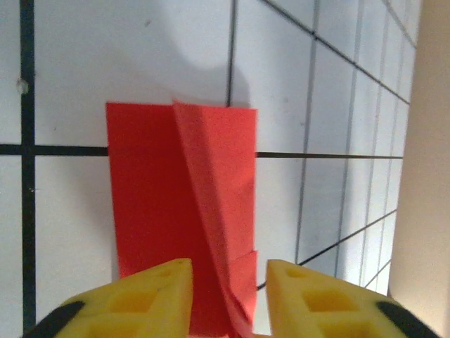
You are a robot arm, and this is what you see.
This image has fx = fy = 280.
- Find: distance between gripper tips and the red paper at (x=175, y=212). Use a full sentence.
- The straight-line distance between the gripper tips and the red paper at (x=175, y=212) is 0.057 metres.
